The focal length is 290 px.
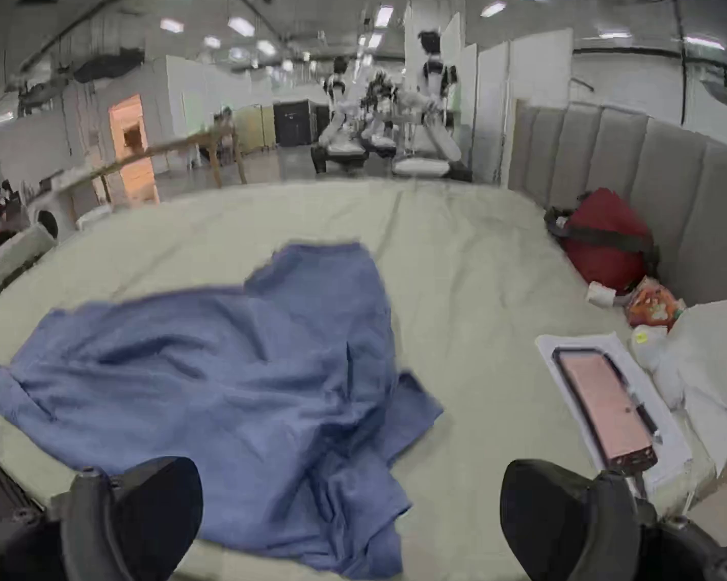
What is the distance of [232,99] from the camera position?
593.1 centimetres

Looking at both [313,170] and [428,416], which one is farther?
[313,170]

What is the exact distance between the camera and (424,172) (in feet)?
7.479

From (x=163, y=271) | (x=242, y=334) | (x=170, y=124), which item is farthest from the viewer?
(x=170, y=124)

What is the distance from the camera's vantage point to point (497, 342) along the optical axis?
302mm

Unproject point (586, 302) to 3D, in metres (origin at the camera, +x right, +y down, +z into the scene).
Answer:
(0.355, 0.008, 0.373)

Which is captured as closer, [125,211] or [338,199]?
[338,199]

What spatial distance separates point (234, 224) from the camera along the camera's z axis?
2.126 feet

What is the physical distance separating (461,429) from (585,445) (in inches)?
4.92

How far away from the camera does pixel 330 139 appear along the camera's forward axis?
11.459 feet

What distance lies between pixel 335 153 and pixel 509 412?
374.5 centimetres

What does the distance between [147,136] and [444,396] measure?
799.5 centimetres

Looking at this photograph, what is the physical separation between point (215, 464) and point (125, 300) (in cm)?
36.7

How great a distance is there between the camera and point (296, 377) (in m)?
0.223

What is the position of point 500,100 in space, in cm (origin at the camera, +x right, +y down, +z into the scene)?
(152.2, -217.3, 259.2)

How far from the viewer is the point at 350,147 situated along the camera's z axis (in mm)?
3503

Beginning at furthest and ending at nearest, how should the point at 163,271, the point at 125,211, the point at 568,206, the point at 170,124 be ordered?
1. the point at 170,124
2. the point at 125,211
3. the point at 568,206
4. the point at 163,271

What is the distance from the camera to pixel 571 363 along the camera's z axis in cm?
26.3

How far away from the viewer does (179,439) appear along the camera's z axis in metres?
0.175

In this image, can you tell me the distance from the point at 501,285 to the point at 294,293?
0.980 ft

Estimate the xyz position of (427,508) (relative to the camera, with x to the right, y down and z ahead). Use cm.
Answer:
(4.7, 15.1, 16.0)

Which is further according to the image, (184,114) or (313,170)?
(184,114)

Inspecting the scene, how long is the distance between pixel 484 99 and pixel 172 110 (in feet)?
20.586
